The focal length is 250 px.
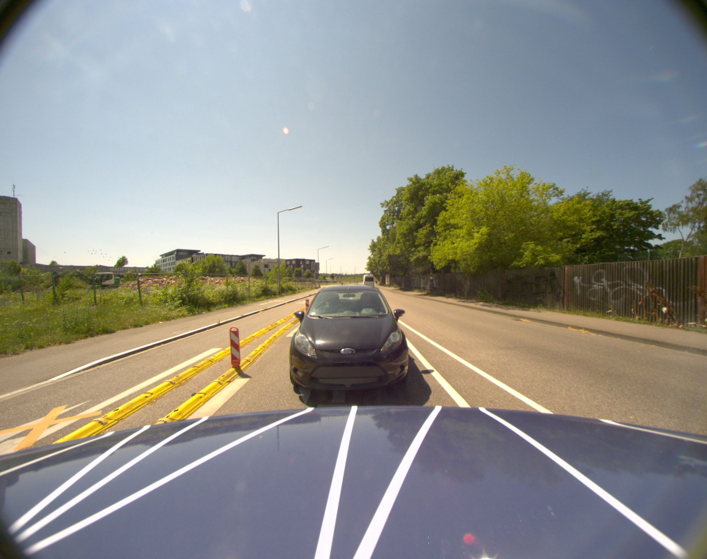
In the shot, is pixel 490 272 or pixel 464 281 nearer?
pixel 490 272

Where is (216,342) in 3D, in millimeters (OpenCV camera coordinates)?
(-3937, 1718, 7092)

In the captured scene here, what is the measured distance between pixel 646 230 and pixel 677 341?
59.7 m

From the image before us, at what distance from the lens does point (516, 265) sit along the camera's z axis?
12705mm

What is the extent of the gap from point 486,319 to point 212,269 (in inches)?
2645

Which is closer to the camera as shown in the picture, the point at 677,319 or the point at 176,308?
the point at 677,319

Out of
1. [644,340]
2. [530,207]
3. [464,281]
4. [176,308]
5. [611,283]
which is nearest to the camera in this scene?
[644,340]

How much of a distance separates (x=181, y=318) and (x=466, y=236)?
15590 millimetres

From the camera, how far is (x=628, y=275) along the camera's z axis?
339 inches

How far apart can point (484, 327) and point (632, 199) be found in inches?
2333

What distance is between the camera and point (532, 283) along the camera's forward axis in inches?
504

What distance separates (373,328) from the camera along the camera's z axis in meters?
3.71

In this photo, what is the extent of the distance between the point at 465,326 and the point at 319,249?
46.4 m

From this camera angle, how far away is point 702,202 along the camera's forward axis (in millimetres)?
45270

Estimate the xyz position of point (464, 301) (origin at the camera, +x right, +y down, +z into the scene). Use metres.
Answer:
(7.82, 1.37, 17.68)

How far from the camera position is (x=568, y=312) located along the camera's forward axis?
10.8 metres

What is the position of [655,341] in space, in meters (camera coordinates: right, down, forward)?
(7.70, 1.53, 6.36)

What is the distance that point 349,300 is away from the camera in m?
4.64

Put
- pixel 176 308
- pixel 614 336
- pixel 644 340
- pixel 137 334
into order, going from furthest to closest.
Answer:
pixel 176 308
pixel 137 334
pixel 614 336
pixel 644 340

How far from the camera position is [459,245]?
48.6ft

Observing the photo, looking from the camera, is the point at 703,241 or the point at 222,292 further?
the point at 703,241

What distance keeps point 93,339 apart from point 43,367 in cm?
243

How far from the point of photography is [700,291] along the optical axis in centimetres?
691
